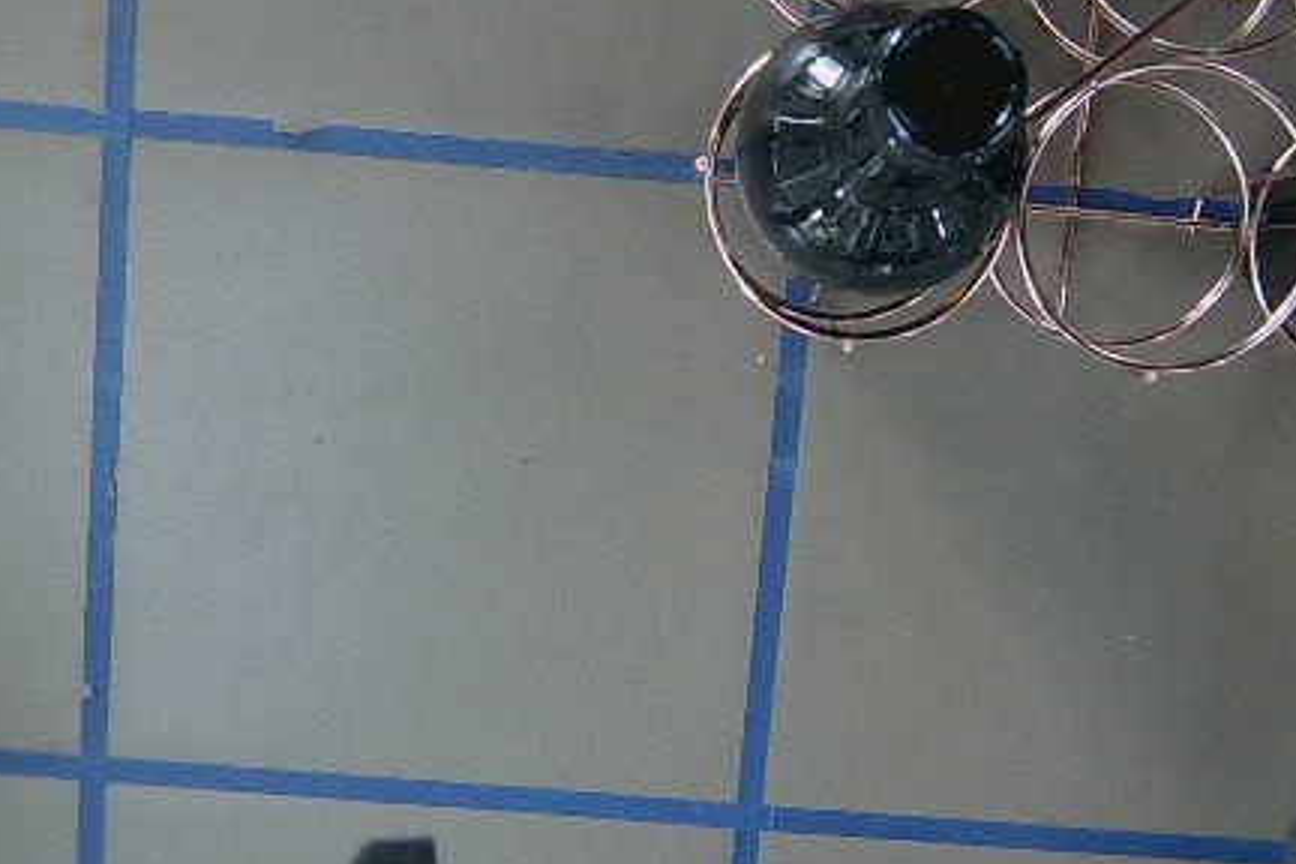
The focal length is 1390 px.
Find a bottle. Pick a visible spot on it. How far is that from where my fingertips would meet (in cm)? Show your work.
Where the fingertips would meet: at (856, 860), depth ≈ 16.0 cm
Bottle: at (880, 121), depth ≈ 24.7 cm
Forward = object depth - fingertip depth = 24.7 - 16.0 = 8.7 cm
Right of the fingertips ≈ 1.0 cm
Down from the fingertips ≈ -9.9 cm
Total distance = sqrt(forward^2 + right^2 + down^2) = sqrt(8.7^2 + 1.0^2 + (-9.9)^2) = 13.2 cm
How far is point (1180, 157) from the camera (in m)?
0.50
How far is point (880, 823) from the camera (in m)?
0.52
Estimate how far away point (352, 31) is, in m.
0.48
